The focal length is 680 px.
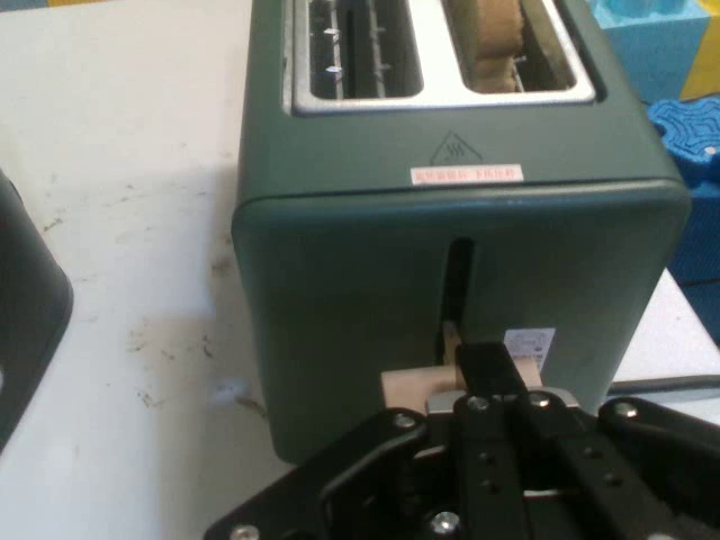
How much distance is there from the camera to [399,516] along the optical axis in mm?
137

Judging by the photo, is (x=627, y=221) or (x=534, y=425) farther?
(x=627, y=221)

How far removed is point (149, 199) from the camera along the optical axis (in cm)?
40.8

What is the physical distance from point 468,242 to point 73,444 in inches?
8.32

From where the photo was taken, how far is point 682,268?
849 millimetres

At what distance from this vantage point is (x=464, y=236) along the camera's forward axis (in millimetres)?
185

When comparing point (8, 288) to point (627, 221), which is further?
point (8, 288)

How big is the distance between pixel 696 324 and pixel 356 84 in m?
0.208

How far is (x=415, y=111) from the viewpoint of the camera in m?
0.201

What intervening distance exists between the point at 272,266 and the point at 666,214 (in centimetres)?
10.8

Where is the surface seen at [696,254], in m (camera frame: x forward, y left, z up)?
(0.830, -0.406, 0.017)

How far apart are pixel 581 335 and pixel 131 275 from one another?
9.60 inches

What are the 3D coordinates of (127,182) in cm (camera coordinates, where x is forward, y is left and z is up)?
(41.8, 14.2, 5.3)

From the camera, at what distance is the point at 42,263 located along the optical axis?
1.059ft

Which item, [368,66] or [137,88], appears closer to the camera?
[368,66]

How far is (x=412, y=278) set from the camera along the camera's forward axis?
0.644 feet

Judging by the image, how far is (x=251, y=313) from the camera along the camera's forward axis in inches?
8.30
